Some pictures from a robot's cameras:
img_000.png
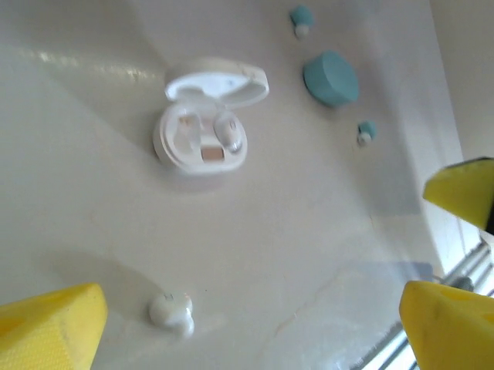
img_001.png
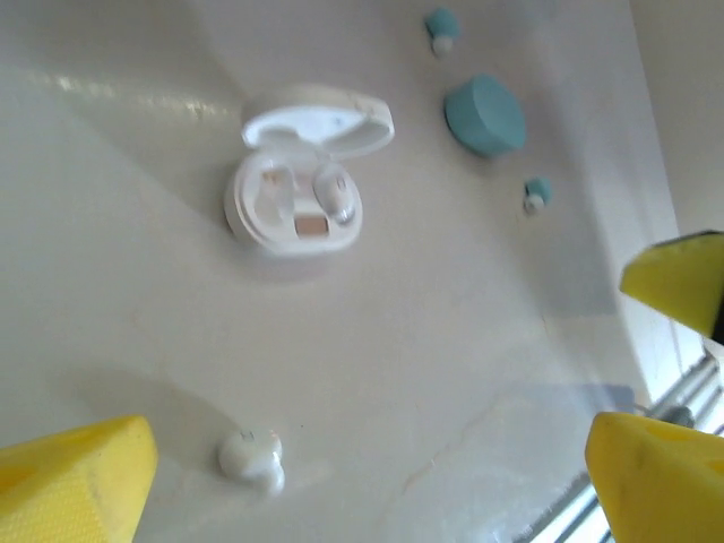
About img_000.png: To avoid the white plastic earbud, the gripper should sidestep right.
